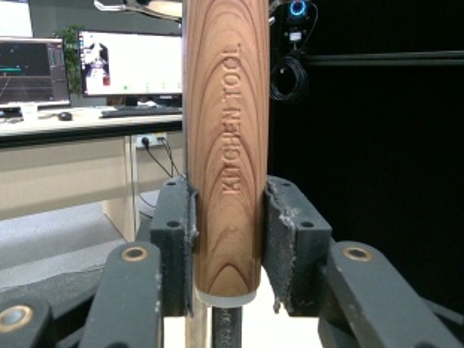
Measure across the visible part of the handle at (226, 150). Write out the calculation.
Real span ≈ 2.5 cm
Edges: (187, 150), (266, 150)
Span in the image = 266 − 187 = 79 px
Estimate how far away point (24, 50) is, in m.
1.666
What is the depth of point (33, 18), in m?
3.841
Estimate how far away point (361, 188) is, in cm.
118.2
